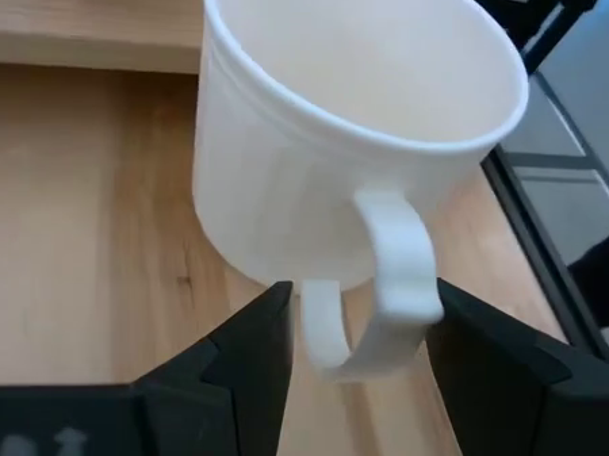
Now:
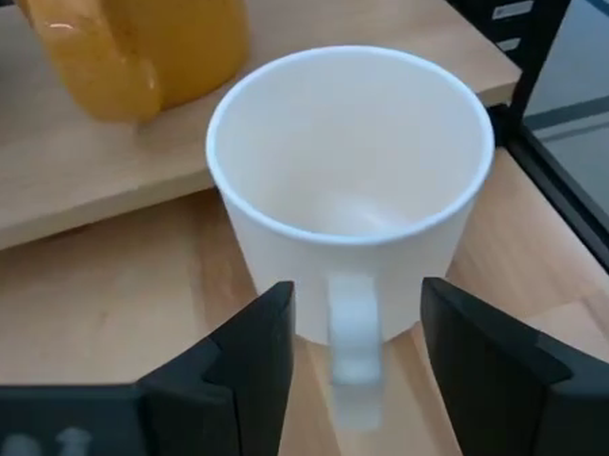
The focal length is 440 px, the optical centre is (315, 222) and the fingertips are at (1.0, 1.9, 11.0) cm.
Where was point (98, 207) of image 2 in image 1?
[5, 44]
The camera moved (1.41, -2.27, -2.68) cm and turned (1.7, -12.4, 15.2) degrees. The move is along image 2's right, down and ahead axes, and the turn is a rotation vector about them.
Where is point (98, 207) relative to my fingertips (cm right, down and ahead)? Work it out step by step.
Same point in image 1: (5, 44)
Lens distortion: small
With the camera's turn undone = (5, 44) rotated by (-1.7, 12.4, -15.2) degrees = (103, 144)
Parallax in y = 144 − 207 = -63 px
Pixels from centre = 144 − 222 = -78 px
Depth = (focal length × move down − pixels from centre × move ahead) / parallax = (440 × (-2.27) − (-78) × (-2.68)) / (-63) = (-998.8 − 209.04) / (-63) = -1207.84 / (-63) = 19.2 cm
Right of the camera = (x − centre x) × depth / focal length = (98 − 315) × 19.2 / 440 = -9.5 cm
Down from the camera = (y − centre y) × depth / focal length = (207 − 222) × 19.2 / 440 = -0.7 cm
From the fingertips = (right, down, depth) − fingertips = (-9.5, -0.7, 19.2) − (1.0, 1.9, 11.0) = (-10.5, -2.6, 8.2) cm
Would closing now pinch that exact spot? no
